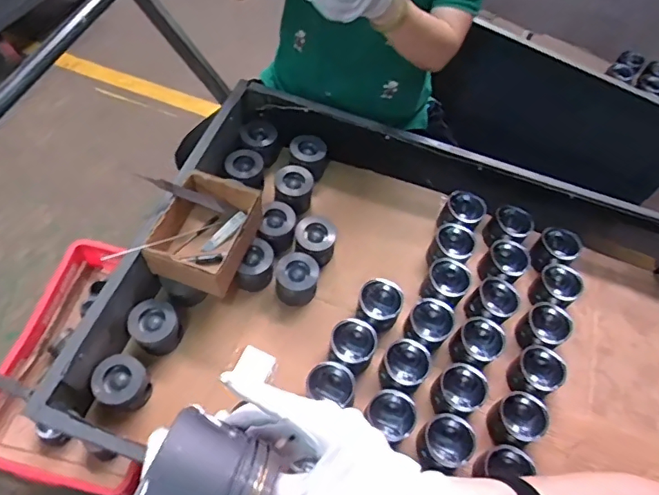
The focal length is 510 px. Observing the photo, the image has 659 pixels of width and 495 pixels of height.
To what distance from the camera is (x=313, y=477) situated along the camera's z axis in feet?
1.09

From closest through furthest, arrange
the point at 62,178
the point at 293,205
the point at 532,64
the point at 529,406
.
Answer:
the point at 529,406 → the point at 293,205 → the point at 532,64 → the point at 62,178

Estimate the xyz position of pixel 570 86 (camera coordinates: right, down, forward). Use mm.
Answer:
(619, -415, 1305)

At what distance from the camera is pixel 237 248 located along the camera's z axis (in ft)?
2.98

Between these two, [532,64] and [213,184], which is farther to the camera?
[532,64]

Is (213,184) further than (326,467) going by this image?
Yes

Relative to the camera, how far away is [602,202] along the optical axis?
40.48 inches

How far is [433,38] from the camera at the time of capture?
901mm

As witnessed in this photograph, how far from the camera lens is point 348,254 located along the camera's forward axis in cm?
109.6

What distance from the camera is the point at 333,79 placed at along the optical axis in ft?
3.71

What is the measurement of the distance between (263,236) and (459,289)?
407 mm

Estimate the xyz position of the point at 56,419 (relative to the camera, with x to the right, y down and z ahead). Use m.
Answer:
(-0.416, 0.261, 0.772)

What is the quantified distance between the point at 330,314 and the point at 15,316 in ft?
3.44

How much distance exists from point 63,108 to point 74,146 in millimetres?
151

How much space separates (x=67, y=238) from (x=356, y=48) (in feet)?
3.70

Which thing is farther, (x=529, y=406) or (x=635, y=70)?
(x=635, y=70)

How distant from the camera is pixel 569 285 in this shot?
1016 mm

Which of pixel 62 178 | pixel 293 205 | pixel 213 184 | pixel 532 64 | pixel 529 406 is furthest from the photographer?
pixel 62 178

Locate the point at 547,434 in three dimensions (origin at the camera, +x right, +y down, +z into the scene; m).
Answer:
(0.393, 0.337, 0.915)

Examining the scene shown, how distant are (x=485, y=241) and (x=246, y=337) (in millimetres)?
561

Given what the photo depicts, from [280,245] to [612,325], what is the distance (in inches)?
27.34

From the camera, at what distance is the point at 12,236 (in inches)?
62.67

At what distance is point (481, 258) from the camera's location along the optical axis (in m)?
1.07
